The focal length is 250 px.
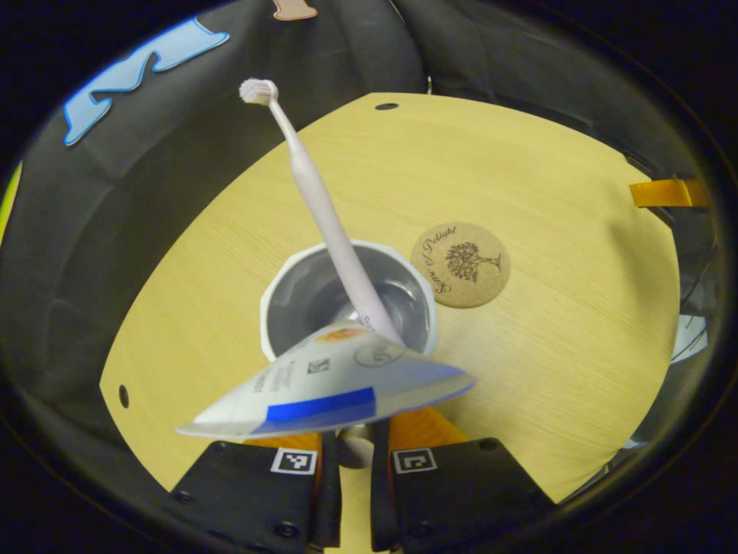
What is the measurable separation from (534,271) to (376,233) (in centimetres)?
21.3

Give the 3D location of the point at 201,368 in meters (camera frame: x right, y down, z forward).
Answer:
(-0.249, 0.156, 0.279)

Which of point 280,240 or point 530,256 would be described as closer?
point 530,256

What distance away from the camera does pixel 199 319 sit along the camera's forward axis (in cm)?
31.5

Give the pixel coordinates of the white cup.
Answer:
[347,308]

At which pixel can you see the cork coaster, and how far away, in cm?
[460, 265], 27.2 cm

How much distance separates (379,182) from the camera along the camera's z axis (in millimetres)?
359

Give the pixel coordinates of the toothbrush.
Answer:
(323, 211)

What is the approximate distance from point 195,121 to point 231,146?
0.11 meters

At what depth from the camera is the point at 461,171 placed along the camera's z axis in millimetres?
340

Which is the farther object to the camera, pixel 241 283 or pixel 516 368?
pixel 241 283

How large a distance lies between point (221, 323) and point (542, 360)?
41.9 centimetres

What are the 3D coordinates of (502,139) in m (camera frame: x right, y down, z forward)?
(0.278, -0.317, 0.367)

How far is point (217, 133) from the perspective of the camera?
0.32 metres

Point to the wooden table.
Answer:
(556,369)

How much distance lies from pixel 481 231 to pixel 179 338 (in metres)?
0.50

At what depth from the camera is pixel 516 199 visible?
29.7 cm

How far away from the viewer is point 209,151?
1.089ft

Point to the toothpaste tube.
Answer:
(325, 385)

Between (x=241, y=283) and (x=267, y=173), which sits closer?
(x=241, y=283)

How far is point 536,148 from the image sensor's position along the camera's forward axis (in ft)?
1.14

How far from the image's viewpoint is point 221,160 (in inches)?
14.36
